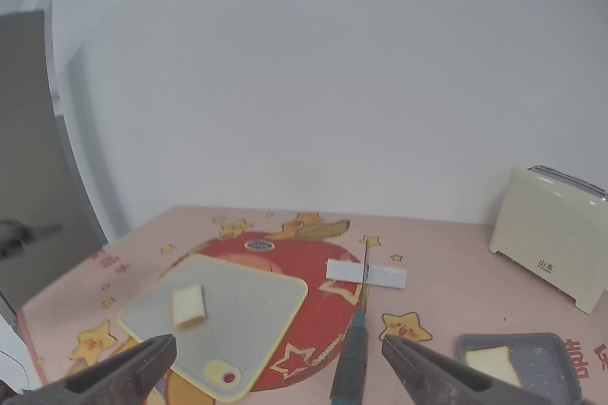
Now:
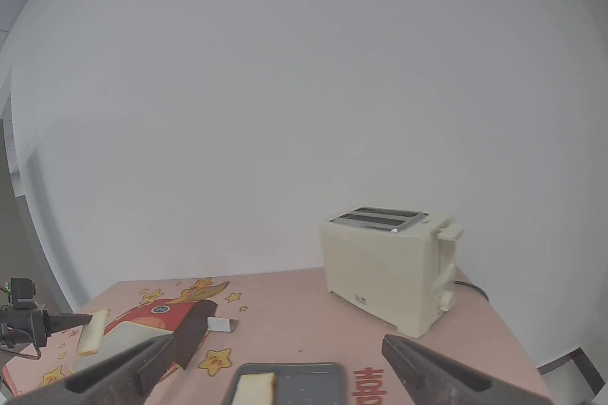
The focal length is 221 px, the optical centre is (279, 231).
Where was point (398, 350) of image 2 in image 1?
on the gripper
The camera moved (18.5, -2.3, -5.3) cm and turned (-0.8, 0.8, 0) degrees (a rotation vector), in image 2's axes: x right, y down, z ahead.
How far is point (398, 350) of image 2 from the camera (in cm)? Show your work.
Match in image 1: it moves with the camera, so can't triangulate
Depth by eye: about 8.4 cm
